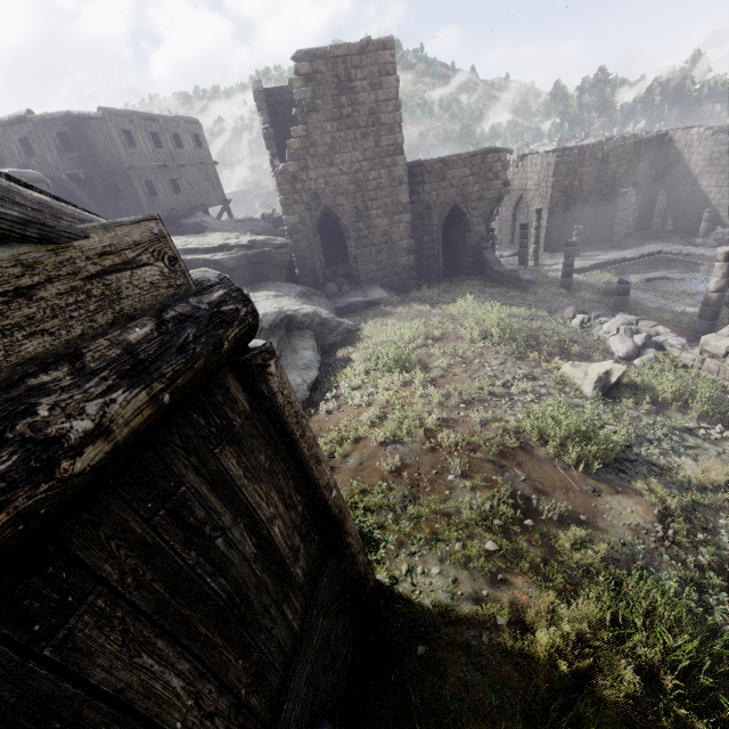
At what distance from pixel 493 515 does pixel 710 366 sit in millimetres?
9497

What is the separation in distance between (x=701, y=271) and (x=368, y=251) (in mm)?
19794

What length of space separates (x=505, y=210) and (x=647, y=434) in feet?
98.9

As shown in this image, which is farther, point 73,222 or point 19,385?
point 73,222

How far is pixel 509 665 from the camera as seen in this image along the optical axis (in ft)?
11.6

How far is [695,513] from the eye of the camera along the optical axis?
5734 millimetres

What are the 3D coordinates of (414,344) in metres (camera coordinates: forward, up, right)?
(11.53, 0.63, 1.57)

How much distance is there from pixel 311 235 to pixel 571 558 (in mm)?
16128

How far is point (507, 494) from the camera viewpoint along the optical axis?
554cm

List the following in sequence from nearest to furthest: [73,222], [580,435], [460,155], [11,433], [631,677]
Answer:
[11,433]
[73,222]
[631,677]
[580,435]
[460,155]

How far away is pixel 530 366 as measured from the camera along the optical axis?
992cm

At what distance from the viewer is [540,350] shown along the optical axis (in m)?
10.9

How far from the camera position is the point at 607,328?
12.8 meters

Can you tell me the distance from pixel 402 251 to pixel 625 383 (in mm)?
11912

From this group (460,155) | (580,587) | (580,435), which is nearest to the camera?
(580,587)

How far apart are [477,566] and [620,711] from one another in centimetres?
163

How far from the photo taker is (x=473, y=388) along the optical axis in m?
8.73

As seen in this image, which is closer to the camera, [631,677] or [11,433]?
[11,433]

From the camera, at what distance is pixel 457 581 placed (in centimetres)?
430

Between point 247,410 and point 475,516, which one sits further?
point 475,516

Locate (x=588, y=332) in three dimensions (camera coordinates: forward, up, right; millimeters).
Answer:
(13023, 1160, 7997)

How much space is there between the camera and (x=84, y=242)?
145 cm

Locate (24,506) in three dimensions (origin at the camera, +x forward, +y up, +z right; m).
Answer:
(1.04, -0.41, -0.97)
